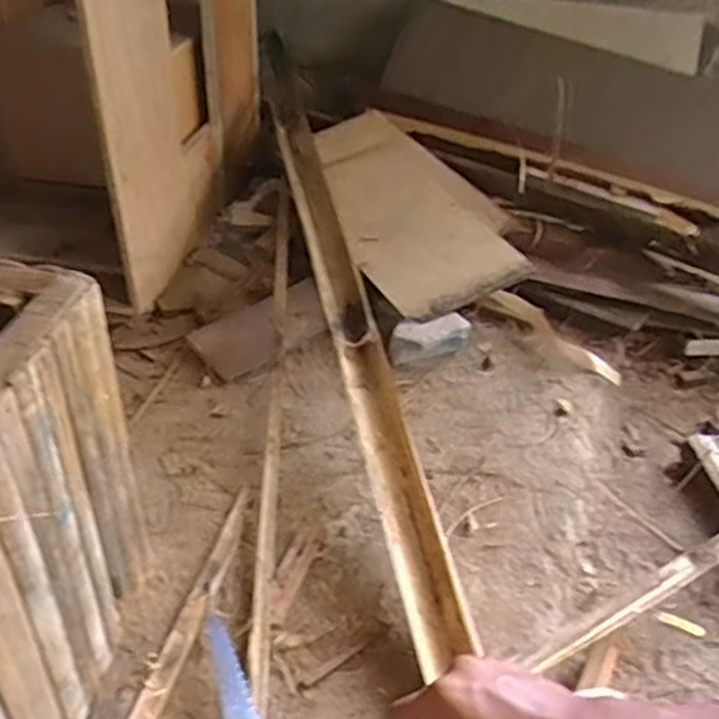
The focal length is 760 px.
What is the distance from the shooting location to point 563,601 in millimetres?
932

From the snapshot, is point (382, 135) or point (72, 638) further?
point (382, 135)

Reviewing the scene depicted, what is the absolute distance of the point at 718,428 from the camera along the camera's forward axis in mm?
1211

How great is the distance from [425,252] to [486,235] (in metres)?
0.117

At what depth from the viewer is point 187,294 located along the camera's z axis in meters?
1.386

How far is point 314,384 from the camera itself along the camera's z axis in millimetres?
1208

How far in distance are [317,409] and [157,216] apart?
0.470 metres

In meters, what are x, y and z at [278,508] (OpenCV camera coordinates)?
(-0.107, 0.196, 0.993)

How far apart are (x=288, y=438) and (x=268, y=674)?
37.5 centimetres

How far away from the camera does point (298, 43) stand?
1957 millimetres

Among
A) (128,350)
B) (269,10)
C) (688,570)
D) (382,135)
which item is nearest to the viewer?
(688,570)

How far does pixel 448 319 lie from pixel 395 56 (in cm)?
89.9

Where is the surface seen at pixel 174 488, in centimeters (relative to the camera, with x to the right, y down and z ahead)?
(-25.3, 17.7, 103.6)

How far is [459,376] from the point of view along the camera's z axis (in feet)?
4.081

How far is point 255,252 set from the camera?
1.456 m

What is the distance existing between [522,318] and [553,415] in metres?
0.205

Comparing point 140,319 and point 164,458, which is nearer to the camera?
point 164,458

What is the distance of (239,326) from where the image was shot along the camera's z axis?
134.3cm

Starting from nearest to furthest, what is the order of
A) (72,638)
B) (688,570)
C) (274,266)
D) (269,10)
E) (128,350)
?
(72,638)
(688,570)
(128,350)
(274,266)
(269,10)

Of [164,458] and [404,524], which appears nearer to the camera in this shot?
[404,524]

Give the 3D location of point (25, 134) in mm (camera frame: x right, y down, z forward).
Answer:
(-665, -448, 1509)

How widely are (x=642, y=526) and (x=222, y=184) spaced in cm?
109.4

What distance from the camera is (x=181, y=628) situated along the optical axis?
860 millimetres
